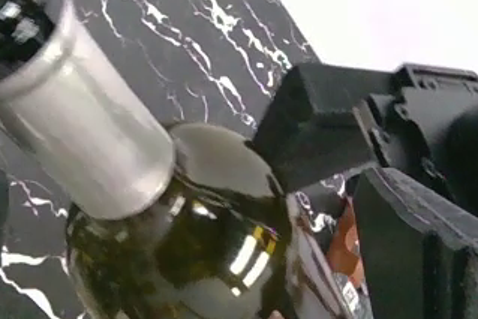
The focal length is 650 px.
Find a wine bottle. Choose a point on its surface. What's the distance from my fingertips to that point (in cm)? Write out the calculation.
Where the fingertips would meet: pixel (182, 179), depth ≈ 14.9 cm
Wine bottle: pixel (200, 271), depth ≈ 17.2 cm
Ahead = object depth - fingertip depth = 17.2 - 14.9 = 2.3 cm
Right of the fingertips ≈ 0.3 cm
Down from the fingertips ≈ 2.7 cm
Distance = √(ahead² + right² + down²) = √(2.3² + 0.3² + 2.7²) = 3.6 cm
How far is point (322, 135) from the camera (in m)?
0.24
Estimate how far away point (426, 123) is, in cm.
21.4
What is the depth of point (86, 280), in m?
0.18
